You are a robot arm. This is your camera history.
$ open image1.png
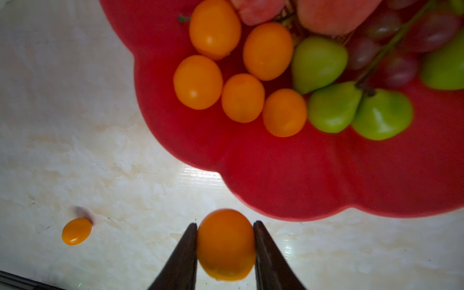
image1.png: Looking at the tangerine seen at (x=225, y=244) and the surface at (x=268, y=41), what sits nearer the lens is the tangerine seen at (x=225, y=244).
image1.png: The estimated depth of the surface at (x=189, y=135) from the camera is 12cm.
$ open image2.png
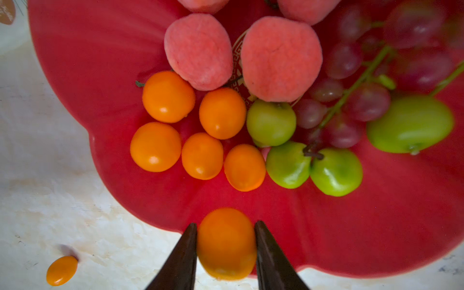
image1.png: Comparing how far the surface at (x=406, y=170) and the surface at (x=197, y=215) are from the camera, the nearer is the surface at (x=406, y=170).
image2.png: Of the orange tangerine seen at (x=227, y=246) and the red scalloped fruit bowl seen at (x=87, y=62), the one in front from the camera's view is the orange tangerine.
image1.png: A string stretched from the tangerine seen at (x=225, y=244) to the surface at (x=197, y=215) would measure 14cm.
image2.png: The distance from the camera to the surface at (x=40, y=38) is 9cm.
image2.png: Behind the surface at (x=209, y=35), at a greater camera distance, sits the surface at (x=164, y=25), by 3cm.
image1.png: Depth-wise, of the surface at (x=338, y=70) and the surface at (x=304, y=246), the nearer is the surface at (x=338, y=70).
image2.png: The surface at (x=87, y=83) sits 10cm from the camera.
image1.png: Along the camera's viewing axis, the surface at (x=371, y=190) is 10cm out.
